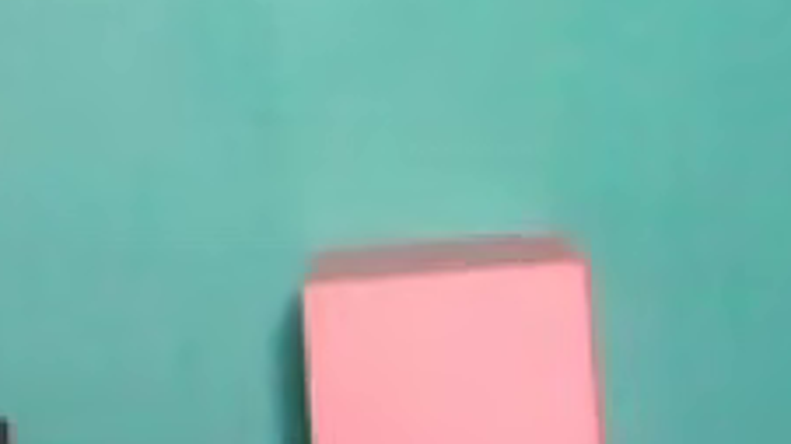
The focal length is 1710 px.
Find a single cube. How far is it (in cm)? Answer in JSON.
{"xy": [456, 414], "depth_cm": 17.3}
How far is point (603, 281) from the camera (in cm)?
20.4
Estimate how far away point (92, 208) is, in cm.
19.9
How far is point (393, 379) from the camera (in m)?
0.173
